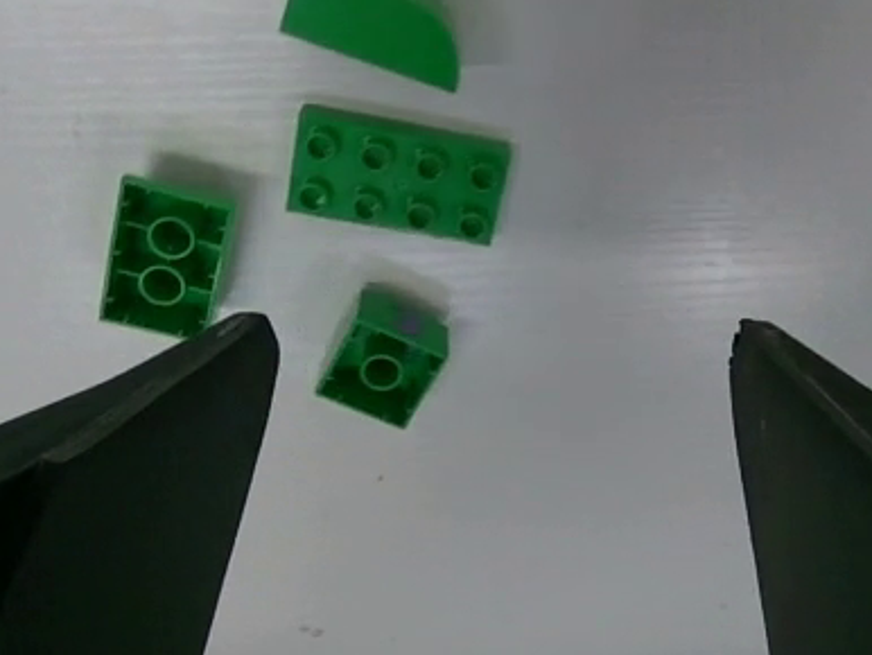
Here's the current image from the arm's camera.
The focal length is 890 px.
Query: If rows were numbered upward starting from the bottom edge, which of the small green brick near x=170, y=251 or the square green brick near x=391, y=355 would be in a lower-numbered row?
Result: the square green brick
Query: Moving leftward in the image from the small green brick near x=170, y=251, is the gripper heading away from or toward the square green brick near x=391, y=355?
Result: away from
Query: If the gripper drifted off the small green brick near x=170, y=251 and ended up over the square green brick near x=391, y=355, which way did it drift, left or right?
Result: right
